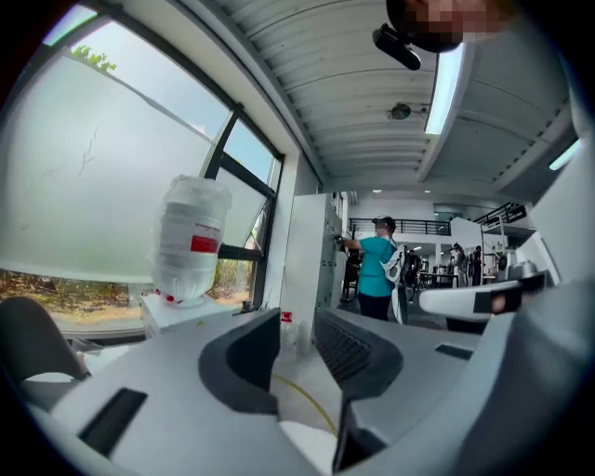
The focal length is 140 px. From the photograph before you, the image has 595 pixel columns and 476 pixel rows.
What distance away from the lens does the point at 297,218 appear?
5.226 ft

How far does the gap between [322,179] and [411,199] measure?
5818mm

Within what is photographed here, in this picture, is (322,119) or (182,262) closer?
(182,262)

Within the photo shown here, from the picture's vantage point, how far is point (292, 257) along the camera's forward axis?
60.94 inches

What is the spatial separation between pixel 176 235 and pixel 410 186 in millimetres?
3114

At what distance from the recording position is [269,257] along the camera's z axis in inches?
66.13

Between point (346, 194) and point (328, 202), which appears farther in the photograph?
point (346, 194)

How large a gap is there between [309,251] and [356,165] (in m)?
1.921

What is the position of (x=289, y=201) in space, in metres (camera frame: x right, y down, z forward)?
(-0.093, -0.466, 1.683)

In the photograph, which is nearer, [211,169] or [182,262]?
[182,262]

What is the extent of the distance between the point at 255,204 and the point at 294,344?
162.5 cm

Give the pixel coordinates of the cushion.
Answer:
(311, 446)

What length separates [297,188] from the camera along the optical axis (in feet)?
5.782

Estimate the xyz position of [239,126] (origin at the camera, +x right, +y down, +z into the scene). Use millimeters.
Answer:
(-635, -1241, 1240)

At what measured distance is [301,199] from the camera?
1.616m

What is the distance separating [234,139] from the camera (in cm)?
122.5

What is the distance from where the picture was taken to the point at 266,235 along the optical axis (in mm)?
1689

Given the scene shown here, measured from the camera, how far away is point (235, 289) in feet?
4.919
